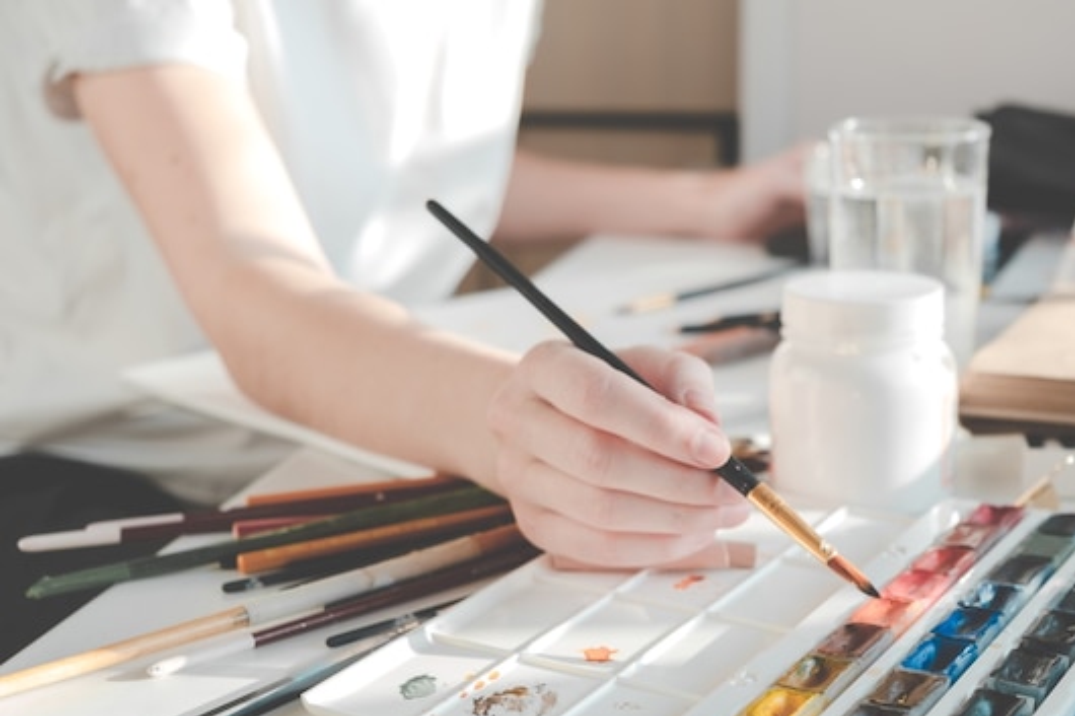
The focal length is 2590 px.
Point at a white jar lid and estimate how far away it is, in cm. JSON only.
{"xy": [861, 307], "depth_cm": 91.4}
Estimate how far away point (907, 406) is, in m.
0.92
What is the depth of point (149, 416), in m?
1.19
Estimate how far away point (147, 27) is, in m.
1.06
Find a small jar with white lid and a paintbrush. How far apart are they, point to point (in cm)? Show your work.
Small jar with white lid: at (863, 392), depth ≈ 91.9 cm
Paintbrush: at (603, 353), depth ≈ 88.2 cm
Offset in the image plane ≈ 9.3 cm
Depth offset = 91.9 − 88.2 = 3.7 cm
Total distance = √(offset in the image plane² + depth offset²) = √(9.3² + 3.7²) = 10.0 cm
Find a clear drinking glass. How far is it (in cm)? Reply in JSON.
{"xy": [913, 205], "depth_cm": 109.3}
